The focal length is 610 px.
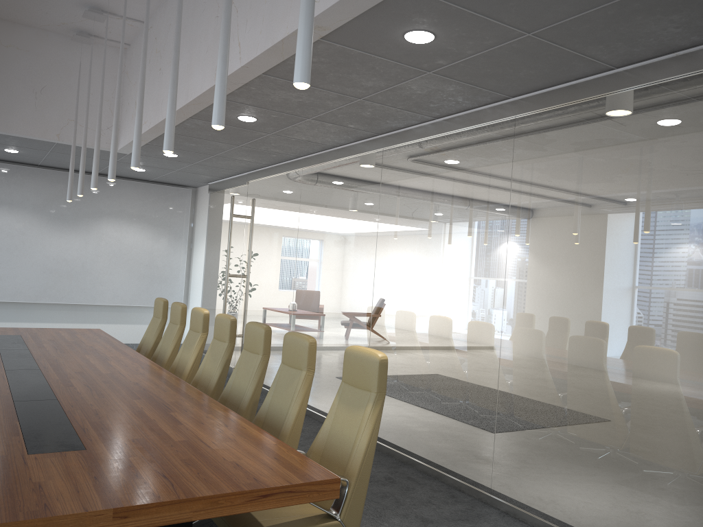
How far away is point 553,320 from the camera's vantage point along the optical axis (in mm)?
4778

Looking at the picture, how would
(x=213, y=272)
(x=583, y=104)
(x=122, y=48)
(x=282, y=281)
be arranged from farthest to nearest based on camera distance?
(x=213, y=272), (x=282, y=281), (x=122, y=48), (x=583, y=104)

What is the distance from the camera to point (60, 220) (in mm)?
11370

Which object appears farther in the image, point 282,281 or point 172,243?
point 172,243

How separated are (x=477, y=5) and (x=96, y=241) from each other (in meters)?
9.97

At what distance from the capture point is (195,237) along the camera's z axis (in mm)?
12710

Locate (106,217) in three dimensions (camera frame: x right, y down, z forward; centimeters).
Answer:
(-476, -90, 1180)

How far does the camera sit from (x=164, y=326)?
25.8ft

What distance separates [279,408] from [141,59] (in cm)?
306

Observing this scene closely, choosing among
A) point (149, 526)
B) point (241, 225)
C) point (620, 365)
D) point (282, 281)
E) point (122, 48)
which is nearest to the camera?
point (149, 526)

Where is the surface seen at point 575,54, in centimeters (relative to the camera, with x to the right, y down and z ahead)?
(155, -144, 420)

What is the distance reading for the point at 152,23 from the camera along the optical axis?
7692 millimetres

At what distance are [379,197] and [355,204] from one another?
493mm

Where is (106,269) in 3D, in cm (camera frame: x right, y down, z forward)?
(-476, 11, 1181)

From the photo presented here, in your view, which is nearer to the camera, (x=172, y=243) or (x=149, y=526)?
(x=149, y=526)

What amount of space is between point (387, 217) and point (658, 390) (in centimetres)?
349

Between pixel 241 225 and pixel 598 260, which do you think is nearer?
pixel 598 260

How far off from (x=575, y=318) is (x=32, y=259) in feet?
32.7

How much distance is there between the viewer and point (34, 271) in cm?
1116

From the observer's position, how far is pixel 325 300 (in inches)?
308

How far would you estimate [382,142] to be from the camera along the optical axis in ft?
22.7

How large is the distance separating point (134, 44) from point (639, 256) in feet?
23.9

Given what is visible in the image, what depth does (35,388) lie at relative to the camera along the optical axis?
4396mm
